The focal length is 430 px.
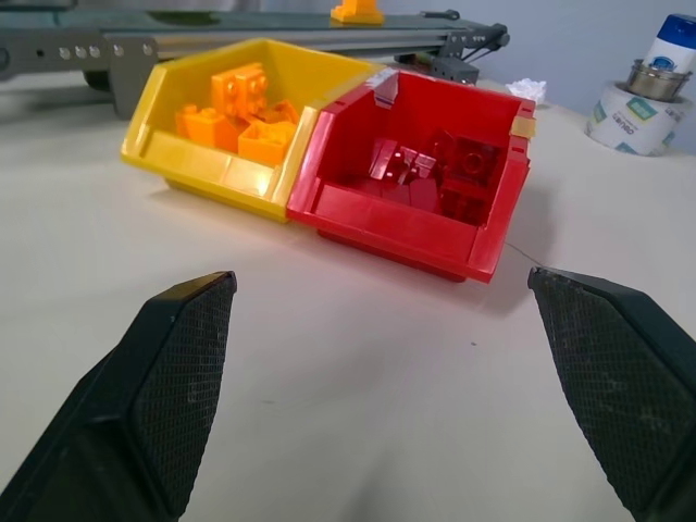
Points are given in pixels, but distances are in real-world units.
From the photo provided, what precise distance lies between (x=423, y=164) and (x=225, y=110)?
5.73 inches

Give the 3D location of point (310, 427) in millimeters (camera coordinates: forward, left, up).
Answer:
(164, 13, -64)

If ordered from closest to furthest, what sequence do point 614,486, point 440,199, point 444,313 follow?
point 614,486 → point 444,313 → point 440,199

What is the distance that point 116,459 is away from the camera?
0.057 meters

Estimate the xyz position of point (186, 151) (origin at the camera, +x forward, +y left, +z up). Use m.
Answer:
(0.258, 0.095, 0.065)

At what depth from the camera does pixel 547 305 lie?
9.7 cm

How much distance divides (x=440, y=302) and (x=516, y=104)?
179 millimetres

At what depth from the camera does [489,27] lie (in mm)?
703

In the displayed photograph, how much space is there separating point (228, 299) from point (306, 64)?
0.305 metres

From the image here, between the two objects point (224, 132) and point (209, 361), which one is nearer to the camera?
point (209, 361)

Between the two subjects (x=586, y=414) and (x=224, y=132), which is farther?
(x=224, y=132)

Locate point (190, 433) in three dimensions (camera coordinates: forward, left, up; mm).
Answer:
(73, 26, -30)

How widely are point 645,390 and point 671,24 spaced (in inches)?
22.45

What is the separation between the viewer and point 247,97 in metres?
0.312

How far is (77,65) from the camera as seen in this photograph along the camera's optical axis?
0.334 metres

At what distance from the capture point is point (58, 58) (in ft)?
1.060

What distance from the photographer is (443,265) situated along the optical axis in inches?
8.86

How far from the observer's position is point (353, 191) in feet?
0.780

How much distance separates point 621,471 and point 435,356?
135mm

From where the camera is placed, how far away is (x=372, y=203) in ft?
0.771

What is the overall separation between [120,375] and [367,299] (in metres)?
0.176

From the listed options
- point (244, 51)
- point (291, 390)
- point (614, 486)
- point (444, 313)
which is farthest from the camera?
point (244, 51)

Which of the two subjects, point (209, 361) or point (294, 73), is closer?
point (209, 361)
